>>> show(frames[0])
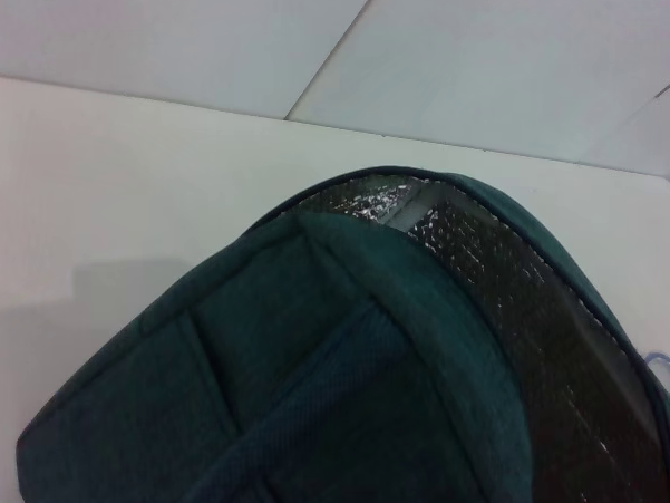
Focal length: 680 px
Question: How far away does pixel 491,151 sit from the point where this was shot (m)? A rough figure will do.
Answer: The camera sees pixel 491,151 at a depth of 0.66 m.

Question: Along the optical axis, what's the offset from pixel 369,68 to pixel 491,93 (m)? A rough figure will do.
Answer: Compared with pixel 369,68, pixel 491,93 is farther from the lens by 0.08 m.

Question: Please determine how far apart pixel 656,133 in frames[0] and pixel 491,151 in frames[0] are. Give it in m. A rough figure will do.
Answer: The distance of pixel 656,133 in frames[0] from pixel 491,151 in frames[0] is about 0.21 m.

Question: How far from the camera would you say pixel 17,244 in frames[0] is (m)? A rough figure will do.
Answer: The range from the camera to pixel 17,244 in frames[0] is 0.33 m.

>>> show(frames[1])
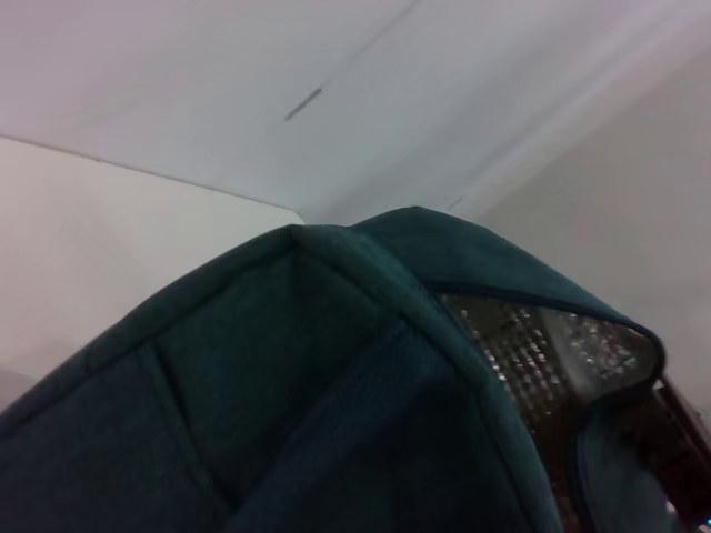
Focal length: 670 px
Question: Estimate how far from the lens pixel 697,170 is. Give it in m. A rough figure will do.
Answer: The camera is separated from pixel 697,170 by 1.46 m.

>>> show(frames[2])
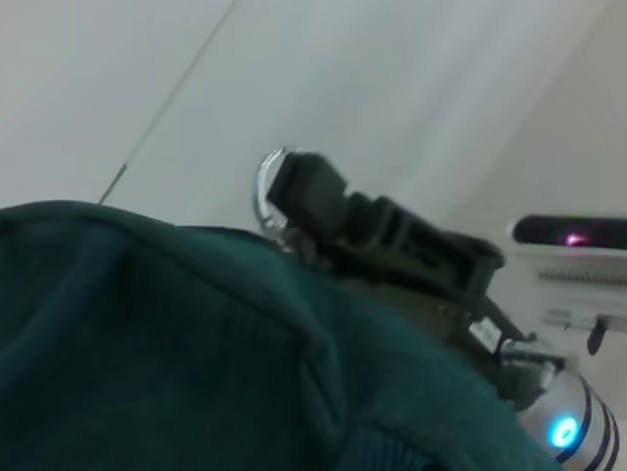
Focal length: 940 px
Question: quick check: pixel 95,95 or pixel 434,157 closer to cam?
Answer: In the depth comparison of pixel 95,95 and pixel 434,157, the closer one is pixel 95,95.

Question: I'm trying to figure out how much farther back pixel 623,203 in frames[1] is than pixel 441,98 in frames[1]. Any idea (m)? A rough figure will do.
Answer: Relative to pixel 441,98 in frames[1], pixel 623,203 in frames[1] is further back by 0.74 m.

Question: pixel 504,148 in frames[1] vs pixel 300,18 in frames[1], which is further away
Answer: Between pixel 300,18 in frames[1] and pixel 504,148 in frames[1], the one that lies farther from the camera is pixel 504,148 in frames[1].

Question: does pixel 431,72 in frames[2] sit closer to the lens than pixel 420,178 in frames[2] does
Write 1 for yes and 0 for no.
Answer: 1

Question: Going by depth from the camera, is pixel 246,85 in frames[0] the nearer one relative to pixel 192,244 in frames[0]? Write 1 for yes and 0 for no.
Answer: 0

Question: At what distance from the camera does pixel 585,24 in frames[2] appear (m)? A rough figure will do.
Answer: The estimated depth of pixel 585,24 in frames[2] from the camera is 1.59 m.

